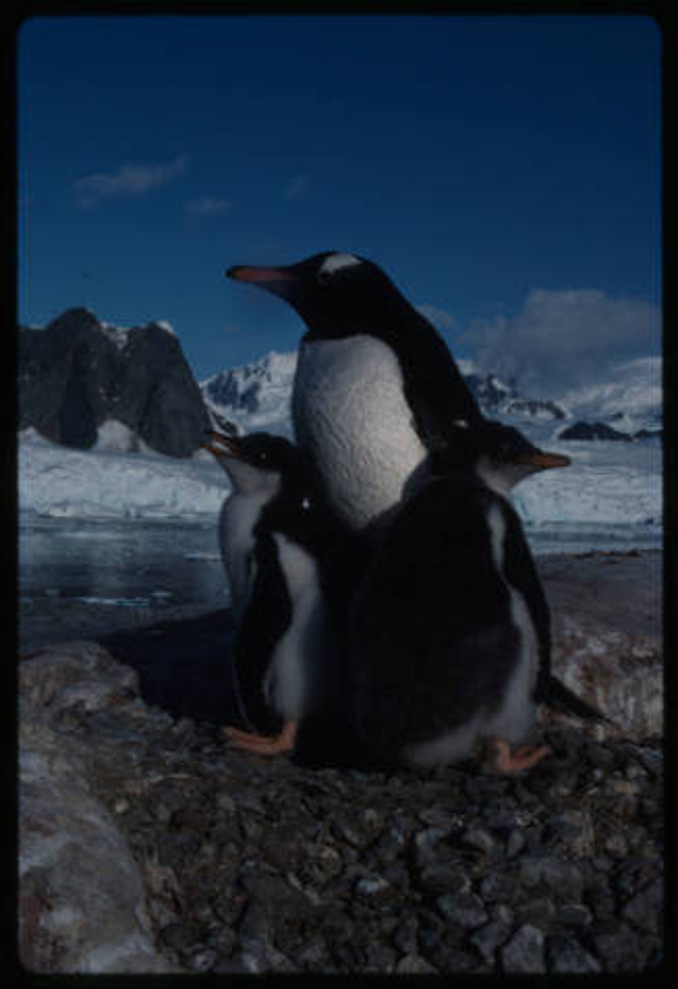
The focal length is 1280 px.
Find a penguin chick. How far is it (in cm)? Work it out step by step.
Position in the image: (455, 612)
Opposite edges: (434, 761), (484, 421)
Size in the image = √((484 - 434)² + (761 - 421)²) = 344 px
True size ≈ 48.0 cm
Depth = focal length × true size / size in the image = 1280 × 48.0 / 344 = 178.6 cm
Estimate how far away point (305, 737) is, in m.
1.95
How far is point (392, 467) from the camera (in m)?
1.98
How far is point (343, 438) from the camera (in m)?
1.98
